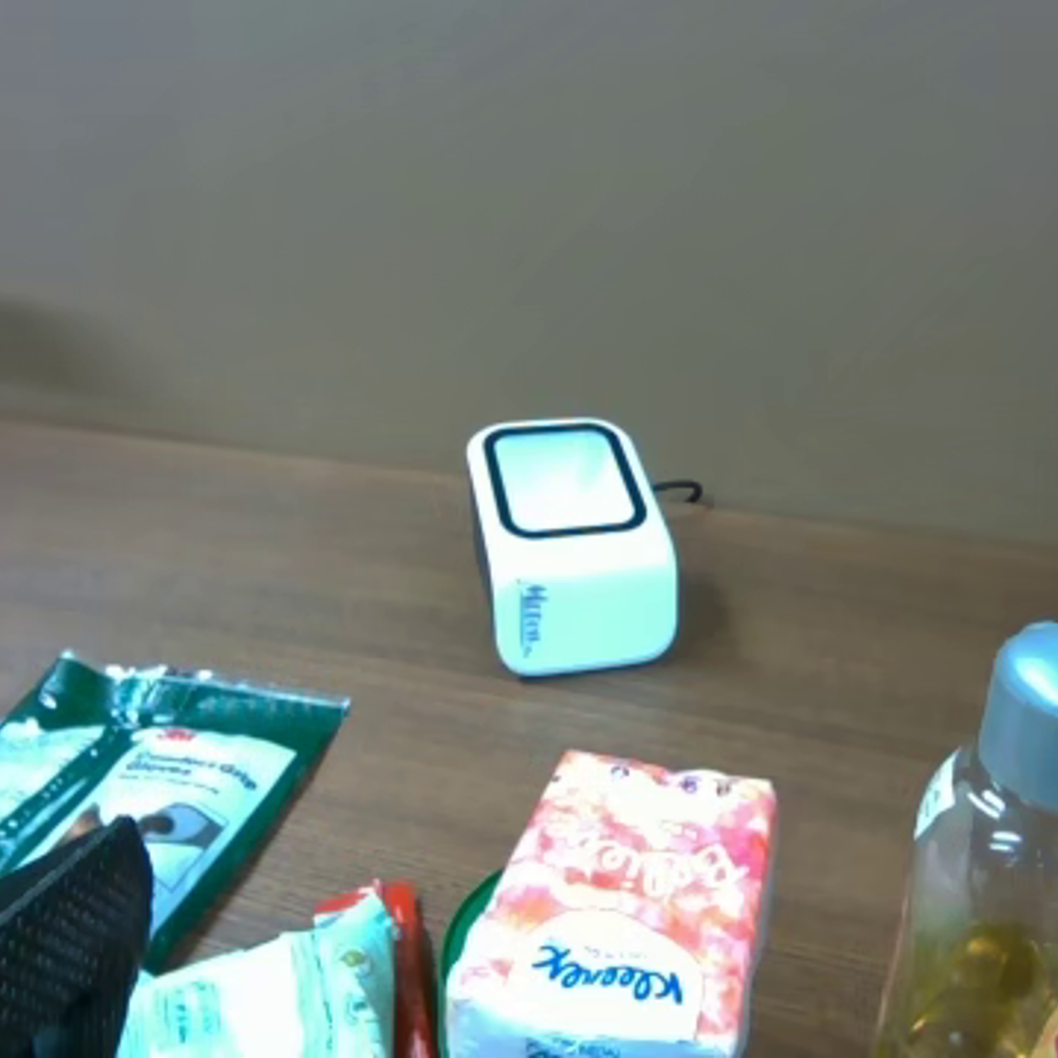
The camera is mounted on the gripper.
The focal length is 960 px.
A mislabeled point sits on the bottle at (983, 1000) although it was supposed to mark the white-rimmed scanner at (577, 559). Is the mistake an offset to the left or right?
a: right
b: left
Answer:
a
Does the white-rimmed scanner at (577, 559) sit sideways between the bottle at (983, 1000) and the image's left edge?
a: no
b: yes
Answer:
b
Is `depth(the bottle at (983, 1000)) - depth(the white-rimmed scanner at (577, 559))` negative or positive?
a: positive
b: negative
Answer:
b
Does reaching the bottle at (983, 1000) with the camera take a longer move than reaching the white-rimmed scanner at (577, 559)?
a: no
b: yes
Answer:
a
